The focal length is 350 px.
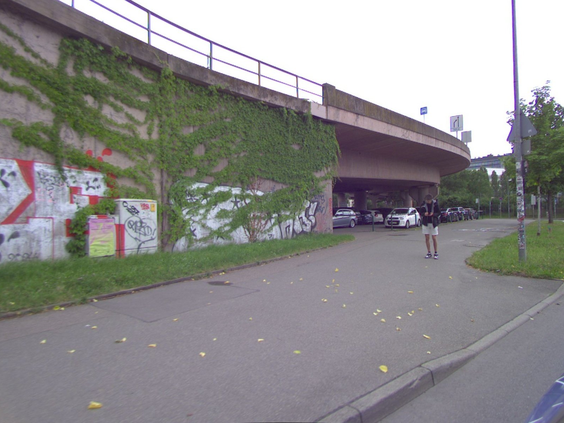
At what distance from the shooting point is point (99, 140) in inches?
342

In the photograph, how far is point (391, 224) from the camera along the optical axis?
24730 millimetres

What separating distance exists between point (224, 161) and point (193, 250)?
3793 millimetres

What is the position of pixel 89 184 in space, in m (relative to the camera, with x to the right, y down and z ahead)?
(-4.61, -0.63, 8.46)

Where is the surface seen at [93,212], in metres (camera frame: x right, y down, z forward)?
(-4.41, 0.02, 8.25)

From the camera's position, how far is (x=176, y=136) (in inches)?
423

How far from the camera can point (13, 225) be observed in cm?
703

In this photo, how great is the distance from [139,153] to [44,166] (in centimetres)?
244

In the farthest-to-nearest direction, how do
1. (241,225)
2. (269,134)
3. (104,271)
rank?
(269,134)
(241,225)
(104,271)

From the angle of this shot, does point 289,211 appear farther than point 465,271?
Yes

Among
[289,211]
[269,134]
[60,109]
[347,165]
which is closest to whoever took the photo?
[60,109]

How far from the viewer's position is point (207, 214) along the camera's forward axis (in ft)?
38.1

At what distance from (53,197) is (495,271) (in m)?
10.1

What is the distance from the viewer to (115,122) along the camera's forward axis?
9018mm

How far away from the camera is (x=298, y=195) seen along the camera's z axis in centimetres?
1521

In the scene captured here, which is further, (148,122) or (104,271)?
(148,122)

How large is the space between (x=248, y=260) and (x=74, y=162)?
4583 millimetres

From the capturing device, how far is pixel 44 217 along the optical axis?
7570mm

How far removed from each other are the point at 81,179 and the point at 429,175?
39.3 metres

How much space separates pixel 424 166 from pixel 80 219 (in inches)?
1450

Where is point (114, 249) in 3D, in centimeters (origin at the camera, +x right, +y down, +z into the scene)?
(-407, 88, 857)

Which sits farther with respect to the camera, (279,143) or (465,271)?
(279,143)

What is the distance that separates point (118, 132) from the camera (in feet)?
29.7
